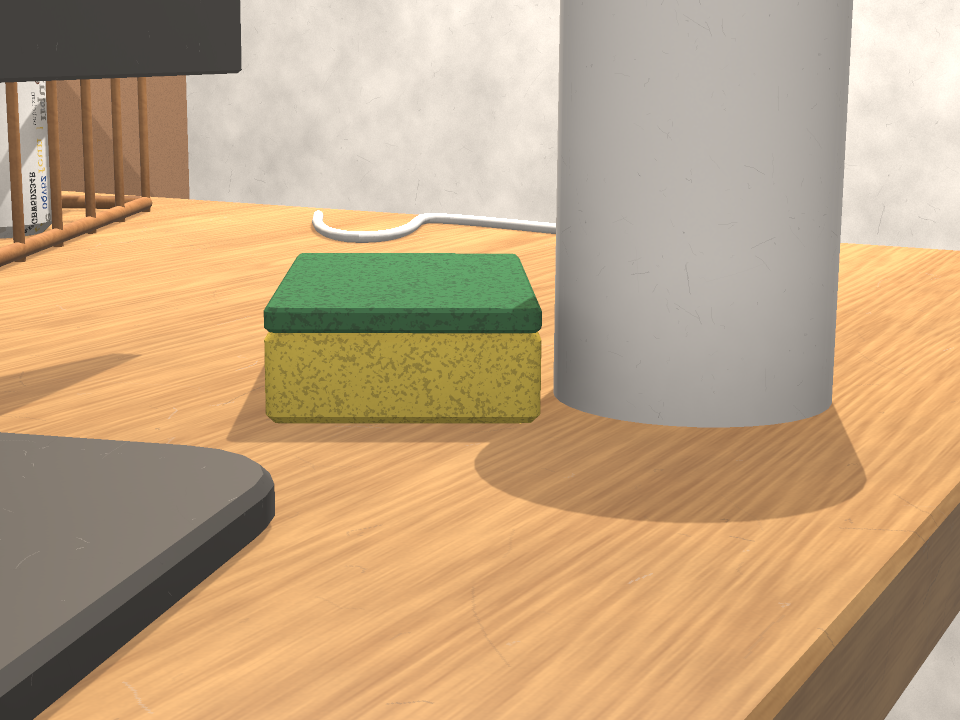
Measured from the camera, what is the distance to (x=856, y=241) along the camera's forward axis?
3.421 ft

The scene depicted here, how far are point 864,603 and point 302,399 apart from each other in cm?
15.6

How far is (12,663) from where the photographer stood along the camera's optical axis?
0.662 ft

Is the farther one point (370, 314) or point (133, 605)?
point (370, 314)

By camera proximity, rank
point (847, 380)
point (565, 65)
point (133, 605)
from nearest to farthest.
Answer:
point (133, 605) → point (565, 65) → point (847, 380)

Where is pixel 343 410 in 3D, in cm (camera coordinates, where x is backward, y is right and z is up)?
(-37.0, -3.2, -1.2)

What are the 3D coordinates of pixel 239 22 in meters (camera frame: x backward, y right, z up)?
(-0.470, -0.072, 0.101)

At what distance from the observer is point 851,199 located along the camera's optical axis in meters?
1.040

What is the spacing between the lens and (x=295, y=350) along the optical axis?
36.7 centimetres

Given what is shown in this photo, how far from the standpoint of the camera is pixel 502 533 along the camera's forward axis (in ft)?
0.949

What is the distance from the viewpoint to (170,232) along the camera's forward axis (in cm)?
74.6

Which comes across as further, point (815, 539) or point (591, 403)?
point (591, 403)

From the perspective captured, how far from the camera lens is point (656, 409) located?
37.3cm

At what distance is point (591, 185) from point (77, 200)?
52.2cm

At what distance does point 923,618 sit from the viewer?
0.979 ft

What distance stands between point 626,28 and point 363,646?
0.593ft

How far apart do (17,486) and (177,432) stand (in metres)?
0.082
